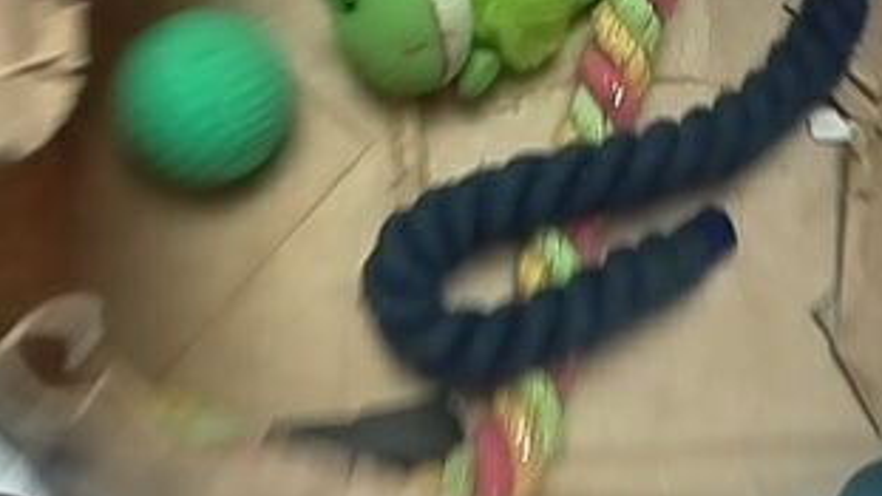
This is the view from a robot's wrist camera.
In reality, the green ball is four centimetres wide.
